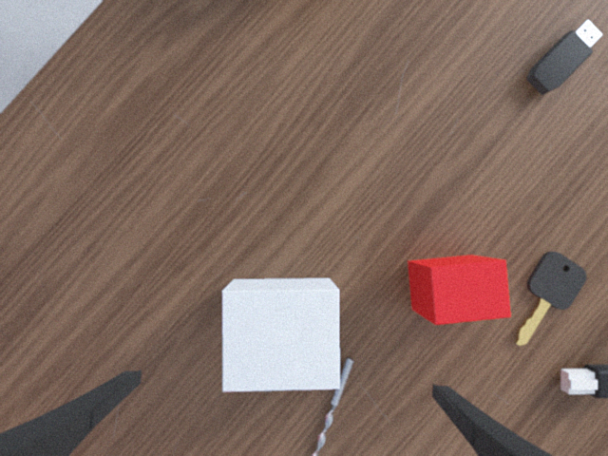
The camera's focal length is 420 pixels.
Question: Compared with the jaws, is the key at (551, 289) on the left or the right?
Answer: Right.

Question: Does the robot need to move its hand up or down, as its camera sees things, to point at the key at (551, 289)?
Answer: Up.

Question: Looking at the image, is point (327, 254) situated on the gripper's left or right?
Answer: Right.

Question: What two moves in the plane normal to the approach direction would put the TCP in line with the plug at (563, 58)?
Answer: Right: 150 millimeters, then up: 148 millimeters.

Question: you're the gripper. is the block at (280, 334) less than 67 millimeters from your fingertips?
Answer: Yes.

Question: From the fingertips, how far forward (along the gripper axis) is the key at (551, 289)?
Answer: 90 millimeters.

